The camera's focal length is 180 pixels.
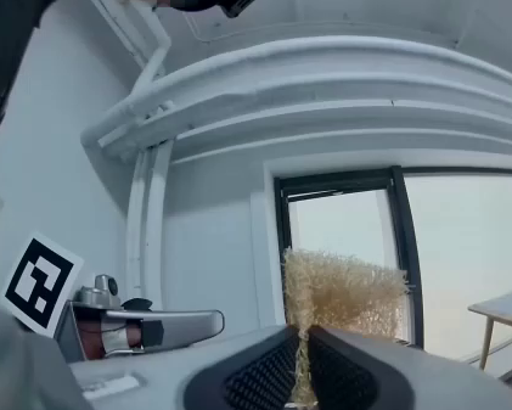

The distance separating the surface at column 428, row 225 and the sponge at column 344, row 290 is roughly sixty-one inches.
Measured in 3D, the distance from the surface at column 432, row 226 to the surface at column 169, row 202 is seventy-nine inches.
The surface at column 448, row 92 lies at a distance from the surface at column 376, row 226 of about forty-two inches.
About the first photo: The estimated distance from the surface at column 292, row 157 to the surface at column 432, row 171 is forty-eight inches.
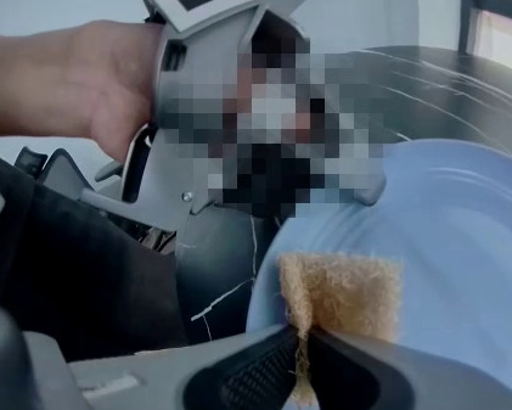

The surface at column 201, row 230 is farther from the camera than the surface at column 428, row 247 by five inches.
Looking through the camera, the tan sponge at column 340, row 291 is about four inches away.
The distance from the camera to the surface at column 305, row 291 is four inches.
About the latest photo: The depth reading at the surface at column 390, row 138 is six inches.
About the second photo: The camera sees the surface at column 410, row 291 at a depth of three inches.
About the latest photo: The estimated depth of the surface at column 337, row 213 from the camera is five inches.
